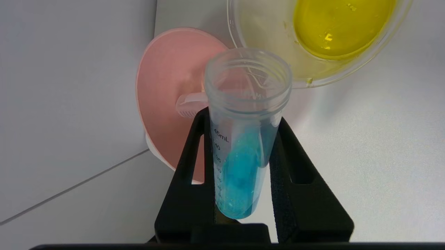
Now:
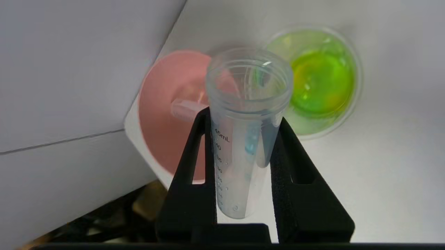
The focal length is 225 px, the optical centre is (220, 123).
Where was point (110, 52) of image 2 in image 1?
[97, 67]
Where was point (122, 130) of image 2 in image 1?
[147, 149]
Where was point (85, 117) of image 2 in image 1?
[99, 145]
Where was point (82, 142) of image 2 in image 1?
[107, 171]
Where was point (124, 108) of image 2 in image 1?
[138, 125]
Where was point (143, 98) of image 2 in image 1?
[142, 105]
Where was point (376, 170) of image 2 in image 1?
out of view
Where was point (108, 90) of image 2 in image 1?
[113, 110]
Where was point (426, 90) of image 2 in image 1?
out of view
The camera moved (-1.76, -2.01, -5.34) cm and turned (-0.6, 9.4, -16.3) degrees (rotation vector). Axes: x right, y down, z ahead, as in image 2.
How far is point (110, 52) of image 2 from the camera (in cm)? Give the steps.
Match in image 1: (97, 67)
Lens distortion: small
With the camera's turn undone = (97, 67) rotated by (0.6, -9.4, 16.3) degrees = (68, 17)
Parallax in x = 68 - 110 = -42 px
Pixels from centre = 68 - 220 = -152 px
Depth = (focal length · move right - pixels from centre · move ahead) / parallax = (225 · (-1.76) - (-152) · (-5.34)) / (-42) = (-396 - 811.68) / (-42) = -1207.68 / (-42) = 28.8 cm
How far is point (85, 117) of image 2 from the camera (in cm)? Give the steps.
Match in image 1: (99, 145)
Lens distortion: small
With the camera's turn undone = (99, 145) rotated by (0.6, -9.4, 16.3) degrees = (46, 101)
Parallax in x = 46 - 85 = -39 px
Pixels from centre = 46 - 220 = -174 px
Depth = (focal length · move right - pixels from centre · move ahead) / parallax = (225 · (-1.76) - (-174) · (-5.34)) / (-39) = (-396 - 929.16) / (-39) = -1325.16 / (-39) = 34.0 cm
